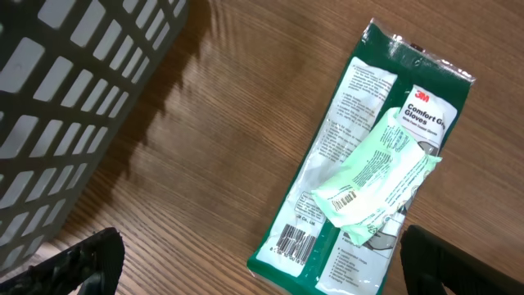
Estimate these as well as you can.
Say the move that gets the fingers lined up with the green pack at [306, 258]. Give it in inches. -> 1.8 in right; 5.8 in down.
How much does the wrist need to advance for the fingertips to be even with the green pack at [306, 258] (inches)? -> 4.8 in.
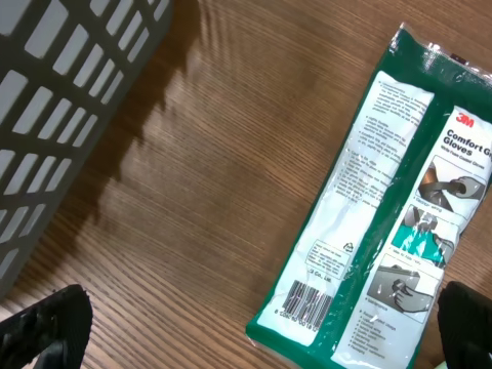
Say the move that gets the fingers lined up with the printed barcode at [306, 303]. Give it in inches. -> 1.3 in right; 5.2 in down.
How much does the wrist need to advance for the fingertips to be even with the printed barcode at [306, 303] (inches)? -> 5.1 in.
